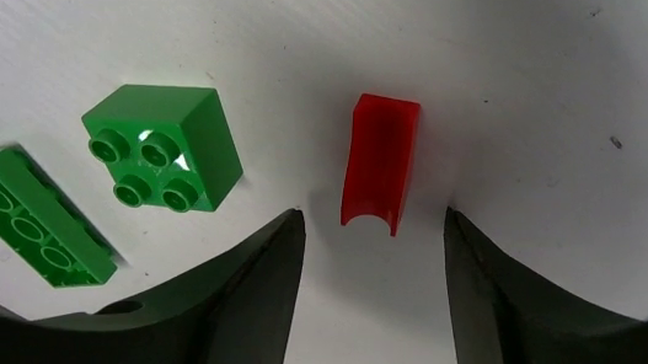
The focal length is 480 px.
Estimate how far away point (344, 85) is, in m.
0.128
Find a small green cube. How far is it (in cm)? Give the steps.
Pixel: (162, 139)
Opposite edges: (162, 86), (162, 205)
Apparent size = 205 - 86 = 119 px
Real size ≈ 3.4 cm
Distance from the camera = focal length × real size / apparent size = 480 × 3.4 / 119 = 13.7 cm
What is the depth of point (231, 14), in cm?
12.2
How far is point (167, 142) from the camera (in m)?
0.127
